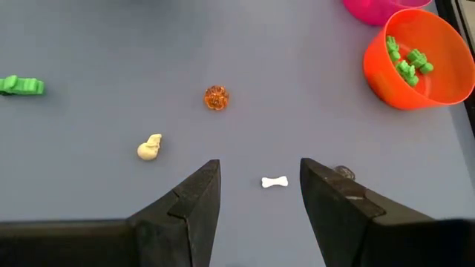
Is the pink bowl located at column 373, row 11 neither right of the centre nor in the exact middle of the photo?
(A) yes (B) no
(B) no
Which half of the frame is the worse place to drop a tool that must not touch the orange bowl located at column 421, row 32, left or right?
(A) left (B) right
(B) right
